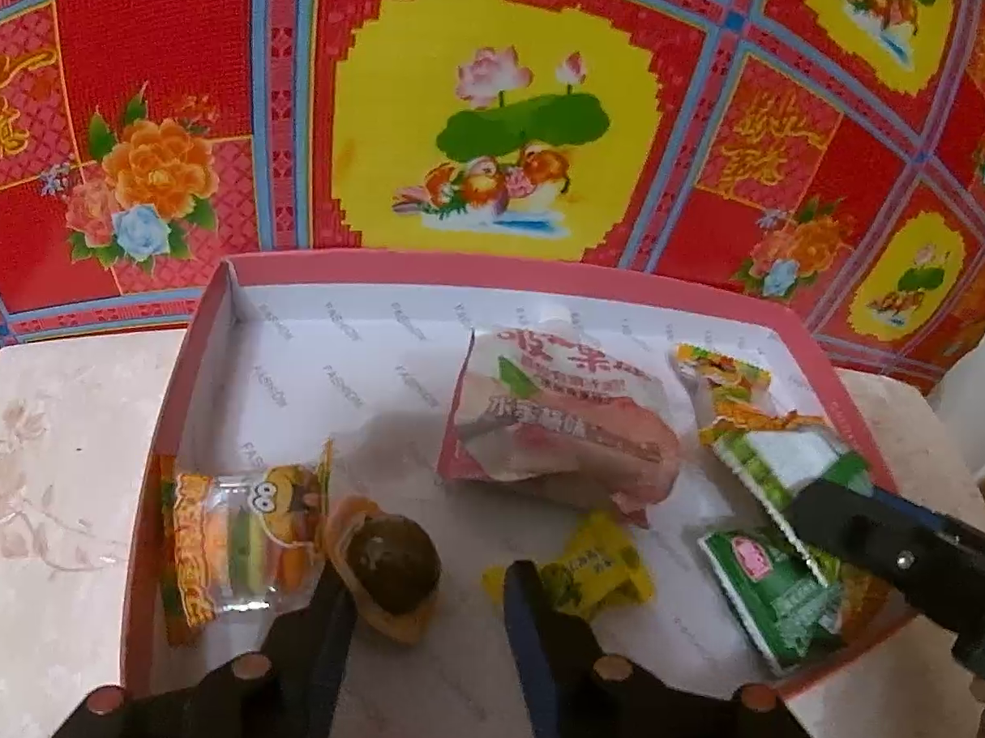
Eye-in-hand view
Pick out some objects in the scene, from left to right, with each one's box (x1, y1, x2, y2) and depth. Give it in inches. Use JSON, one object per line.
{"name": "burger gummy candy package", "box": [169, 442, 331, 635], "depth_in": 4.6}
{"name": "brown round nut", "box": [346, 514, 441, 615], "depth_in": 4.4}
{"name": "burger gummy candy package", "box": [439, 324, 680, 526], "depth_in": 5.3}
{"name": "yellow wrapped candy", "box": [482, 511, 654, 621], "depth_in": 5.0}

